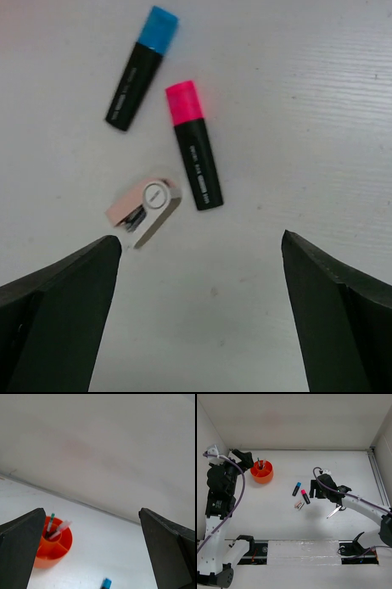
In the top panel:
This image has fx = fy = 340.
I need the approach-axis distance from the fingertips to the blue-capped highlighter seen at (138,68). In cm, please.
Approx. 18.2 centimetres.
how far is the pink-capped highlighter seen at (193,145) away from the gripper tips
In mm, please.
Approx. 137 millimetres.
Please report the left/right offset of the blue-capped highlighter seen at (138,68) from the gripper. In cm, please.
5.5 centimetres to the left.
